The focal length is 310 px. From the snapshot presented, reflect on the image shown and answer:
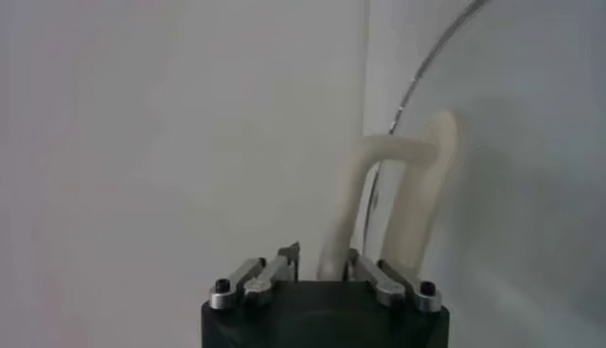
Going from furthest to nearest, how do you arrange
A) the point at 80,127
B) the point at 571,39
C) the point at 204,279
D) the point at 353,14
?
1. the point at 204,279
2. the point at 80,127
3. the point at 353,14
4. the point at 571,39

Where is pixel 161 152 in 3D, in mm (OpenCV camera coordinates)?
(-223, -36, 483)

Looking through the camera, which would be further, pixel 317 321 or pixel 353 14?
pixel 353 14

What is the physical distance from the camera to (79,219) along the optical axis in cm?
51.0

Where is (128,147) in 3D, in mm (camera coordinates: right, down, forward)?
(-274, -43, 481)

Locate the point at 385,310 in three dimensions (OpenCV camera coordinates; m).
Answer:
(0.037, 0.062, 0.142)

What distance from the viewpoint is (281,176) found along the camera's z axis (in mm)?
496

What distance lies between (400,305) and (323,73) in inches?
14.66

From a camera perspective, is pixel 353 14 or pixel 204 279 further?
pixel 204 279

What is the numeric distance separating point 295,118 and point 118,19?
282 millimetres

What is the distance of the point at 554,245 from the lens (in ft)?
0.44

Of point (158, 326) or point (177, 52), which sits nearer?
point (177, 52)

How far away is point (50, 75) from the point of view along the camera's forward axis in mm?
447

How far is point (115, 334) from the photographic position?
582mm

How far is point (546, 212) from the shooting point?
13.6 centimetres

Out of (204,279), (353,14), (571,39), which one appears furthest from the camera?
(204,279)

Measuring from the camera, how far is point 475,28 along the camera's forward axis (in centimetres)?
19.1

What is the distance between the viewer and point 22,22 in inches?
16.89

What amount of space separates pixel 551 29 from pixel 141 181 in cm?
52.1

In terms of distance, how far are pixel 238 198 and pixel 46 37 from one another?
351 mm

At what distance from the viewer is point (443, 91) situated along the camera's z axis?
23.0 centimetres

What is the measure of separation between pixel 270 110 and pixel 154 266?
0.34m

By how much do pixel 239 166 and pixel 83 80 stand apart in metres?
0.26
